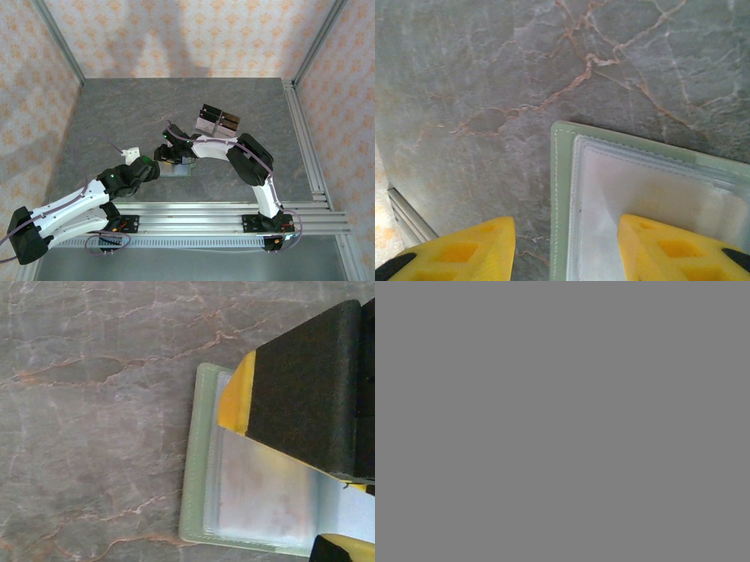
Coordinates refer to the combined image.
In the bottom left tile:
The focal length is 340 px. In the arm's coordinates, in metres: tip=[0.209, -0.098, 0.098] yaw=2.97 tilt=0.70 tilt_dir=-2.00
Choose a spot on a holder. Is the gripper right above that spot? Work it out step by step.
Holder: pixel (200, 479)
Spot straight below the gripper: (111, 530)
Gap right in the image ≈ 0.049 m
Gap up in the image ≈ 0.027 m
Image right, in the arm's axes = (cos(yaw), sin(yaw)) = (cos(2.97), sin(2.97)) = (-0.985, 0.171)
Image up, in the arm's axes = (-sin(yaw), cos(yaw)) = (-0.171, -0.985)
Move = gap right × image right + gap up × image up = 0.049 × (-0.985, 0.171) + 0.027 × (-0.171, -0.985) = (-0.053, -0.018) m
Goal = tip + move = (0.209, -0.098) + (-0.053, -0.018) = (0.156, -0.116) m
Distance to move = √((-0.053)² + (-0.018)²) = 0.056 m
Lined up (within 0.02 m)? 0.056 ≥ 0.02, so no
